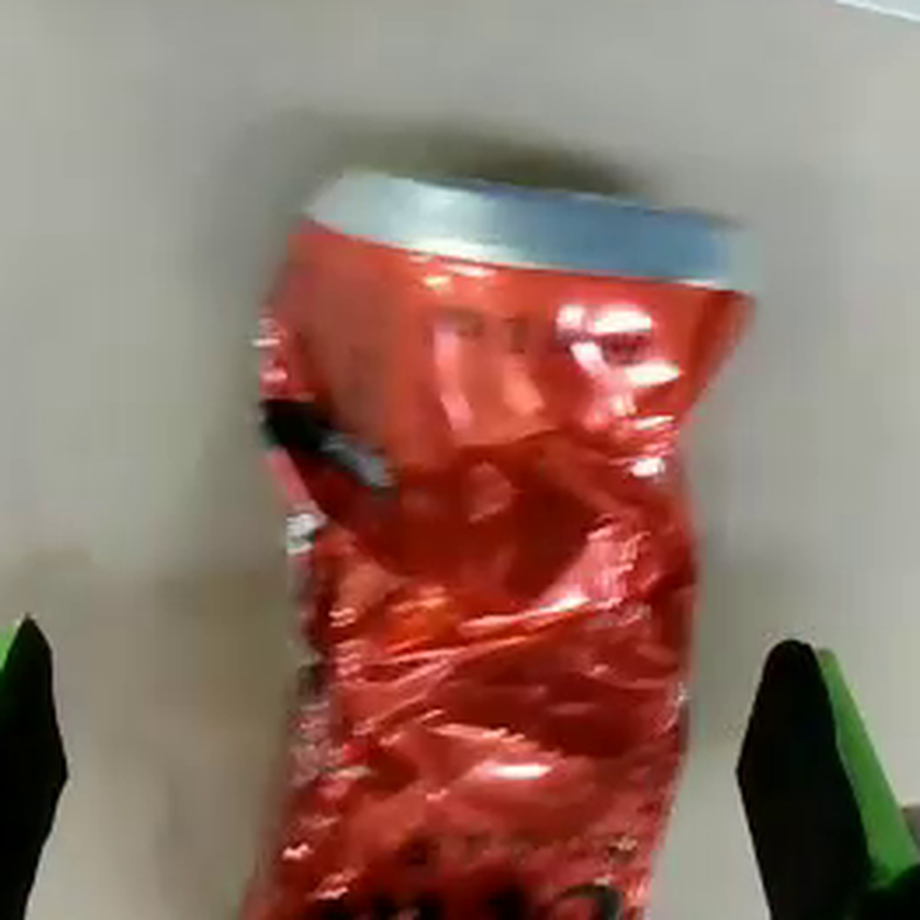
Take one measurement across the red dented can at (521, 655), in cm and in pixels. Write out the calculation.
True span: about 4.2 cm
Edge pixels: (305, 635), (688, 671)
Span in pixels = sqrt((688 - 305)^2 + (671 - 635)^2) = 385 px
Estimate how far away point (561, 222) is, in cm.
11.7
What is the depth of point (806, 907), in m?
0.115
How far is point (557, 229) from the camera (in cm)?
11.7
